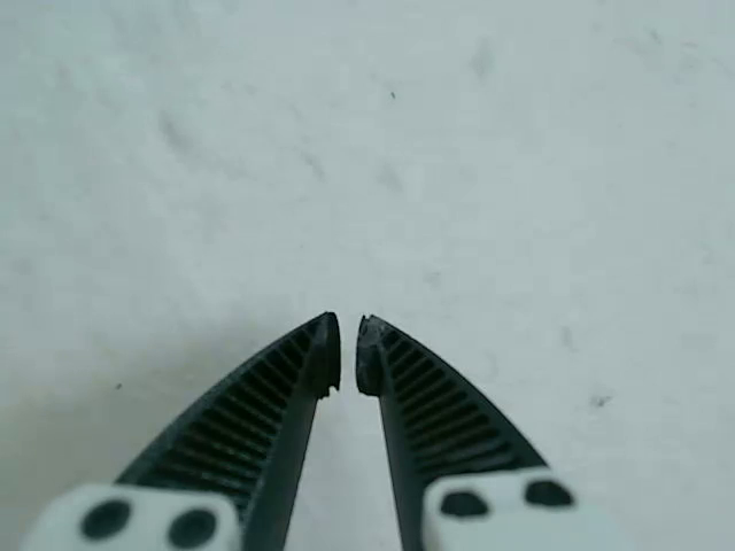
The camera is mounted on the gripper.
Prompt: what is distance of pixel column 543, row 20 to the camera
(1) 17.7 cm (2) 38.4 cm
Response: (1)

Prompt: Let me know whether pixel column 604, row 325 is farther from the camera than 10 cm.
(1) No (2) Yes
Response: (2)

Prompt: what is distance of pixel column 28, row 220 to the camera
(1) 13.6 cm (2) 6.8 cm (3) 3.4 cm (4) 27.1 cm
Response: (1)

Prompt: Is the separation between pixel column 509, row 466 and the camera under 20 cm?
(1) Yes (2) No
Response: (1)

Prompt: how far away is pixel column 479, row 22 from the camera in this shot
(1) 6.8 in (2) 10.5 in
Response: (1)

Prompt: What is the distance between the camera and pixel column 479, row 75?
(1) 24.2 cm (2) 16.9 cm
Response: (2)

